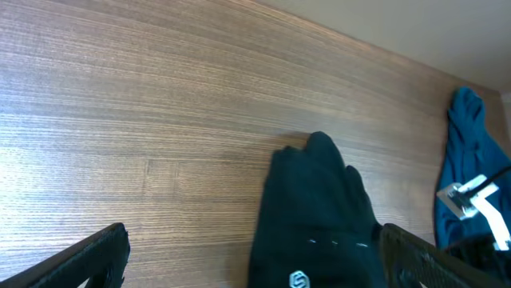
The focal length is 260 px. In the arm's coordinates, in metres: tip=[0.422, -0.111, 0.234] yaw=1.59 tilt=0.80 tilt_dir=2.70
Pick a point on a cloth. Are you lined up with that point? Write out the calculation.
Cloth: pixel (318, 226)
Spot straight below the gripper: (169, 216)
Offset right in the image: about 0.177 m
Offset up in the image: about -0.011 m
Image right, in the arm's axes = (cos(yaw), sin(yaw)) = (cos(1.59), sin(1.59)) = (-0.019, 1.000)
Image up, in the arm's axes = (-sin(yaw), cos(yaw)) = (-1.000, -0.019)
Move = offset right * image right + offset up * image up = 0.177 * (-0.019, 1.000) + (-0.011) * (-1.000, -0.019) = (0.008, 0.177) m
Target = tip + move = (0.422, -0.111) + (0.008, 0.177) = (0.430, 0.066) m
Distance to move = sqrt(0.008^2 + 0.177^2) = 0.177 m
Lined up (within 0.02 m)? 0.177 >= 0.02, so no
